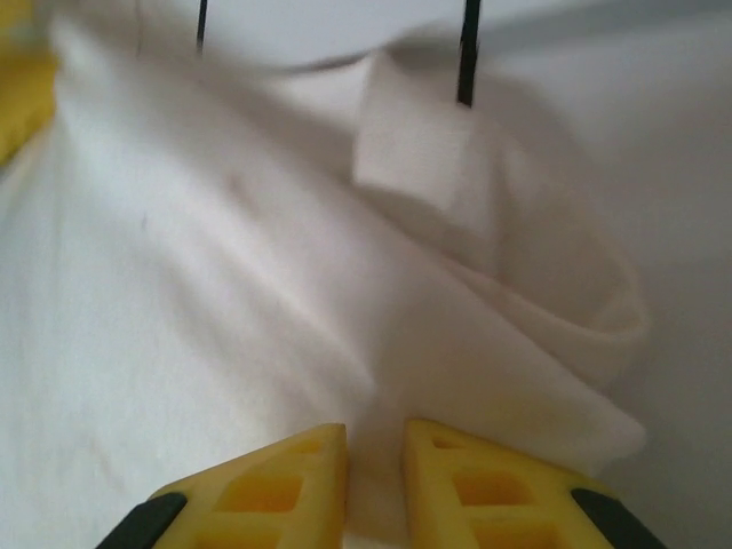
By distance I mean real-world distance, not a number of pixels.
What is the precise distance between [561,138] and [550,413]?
0.053 meters

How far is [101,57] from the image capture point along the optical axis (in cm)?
18.9

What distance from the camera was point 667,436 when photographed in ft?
0.248

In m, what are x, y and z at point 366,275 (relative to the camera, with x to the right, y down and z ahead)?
(0.000, -0.001, 0.105)

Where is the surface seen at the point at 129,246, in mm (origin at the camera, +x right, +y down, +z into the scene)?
(-90, -13, 171)

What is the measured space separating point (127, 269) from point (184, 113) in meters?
0.062

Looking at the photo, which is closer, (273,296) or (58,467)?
(273,296)

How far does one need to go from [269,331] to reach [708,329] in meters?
0.097

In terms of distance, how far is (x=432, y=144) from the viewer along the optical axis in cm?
10.4

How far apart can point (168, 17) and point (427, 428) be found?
173 mm

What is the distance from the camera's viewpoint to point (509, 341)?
87mm

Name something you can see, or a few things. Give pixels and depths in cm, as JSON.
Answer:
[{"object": "cream-white t-shirt", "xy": [229, 286], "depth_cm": 13.5}]

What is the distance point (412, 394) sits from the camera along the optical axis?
9.5 centimetres

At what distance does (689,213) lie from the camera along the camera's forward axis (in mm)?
76

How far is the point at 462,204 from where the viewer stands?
9.8 centimetres

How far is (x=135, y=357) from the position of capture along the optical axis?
0.535 ft

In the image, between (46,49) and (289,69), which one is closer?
(289,69)

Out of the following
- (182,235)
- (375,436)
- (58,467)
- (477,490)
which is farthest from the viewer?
(58,467)
